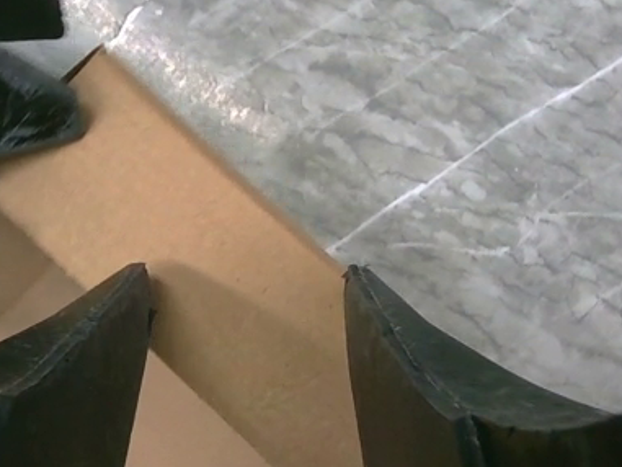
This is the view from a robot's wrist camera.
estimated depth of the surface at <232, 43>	25 centimetres
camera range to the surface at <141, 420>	24 centimetres
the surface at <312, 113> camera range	25 centimetres
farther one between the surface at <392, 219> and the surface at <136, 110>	the surface at <392, 219>
